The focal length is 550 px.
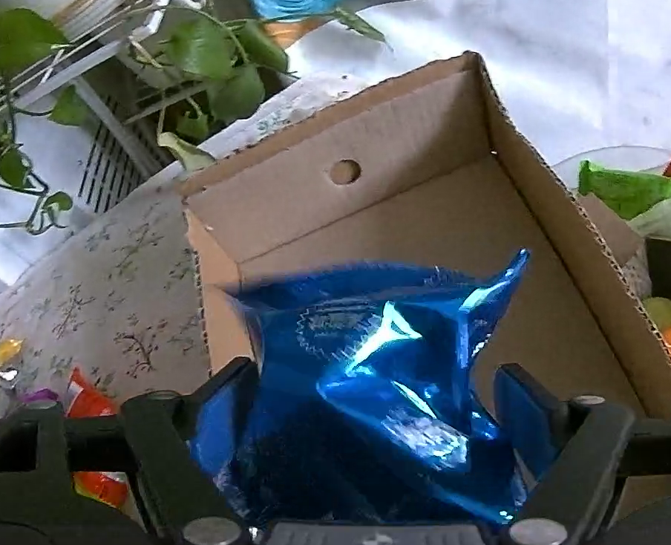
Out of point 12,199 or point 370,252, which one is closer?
point 370,252

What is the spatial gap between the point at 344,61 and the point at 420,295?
414mm

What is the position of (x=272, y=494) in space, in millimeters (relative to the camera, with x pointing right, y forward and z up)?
(-14, 111, -47)

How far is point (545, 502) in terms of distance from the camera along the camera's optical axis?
0.062 meters

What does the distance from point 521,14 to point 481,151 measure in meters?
0.201

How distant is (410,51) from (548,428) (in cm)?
44.6

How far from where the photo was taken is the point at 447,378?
0.117 metres

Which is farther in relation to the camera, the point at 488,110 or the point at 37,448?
the point at 488,110

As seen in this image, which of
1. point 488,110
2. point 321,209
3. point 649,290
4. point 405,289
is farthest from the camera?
point 649,290

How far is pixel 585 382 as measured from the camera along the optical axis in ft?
0.819

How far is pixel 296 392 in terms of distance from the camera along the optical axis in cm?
11.3

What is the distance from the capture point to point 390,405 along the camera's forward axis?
0.112 meters

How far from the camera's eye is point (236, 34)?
0.414 m

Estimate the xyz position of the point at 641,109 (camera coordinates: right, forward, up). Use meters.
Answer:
(0.341, 0.528, 0.180)

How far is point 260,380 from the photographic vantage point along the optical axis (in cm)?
11.7

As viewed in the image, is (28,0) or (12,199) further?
(12,199)

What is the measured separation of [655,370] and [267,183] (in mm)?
232

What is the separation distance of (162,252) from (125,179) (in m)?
0.374

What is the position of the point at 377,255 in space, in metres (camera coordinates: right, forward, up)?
(0.025, 0.334, 0.010)

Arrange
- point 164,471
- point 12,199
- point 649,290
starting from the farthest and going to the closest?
point 12,199 > point 649,290 > point 164,471

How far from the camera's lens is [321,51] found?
1.555 feet

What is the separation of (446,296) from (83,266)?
44.6cm

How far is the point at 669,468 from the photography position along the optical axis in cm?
7.4
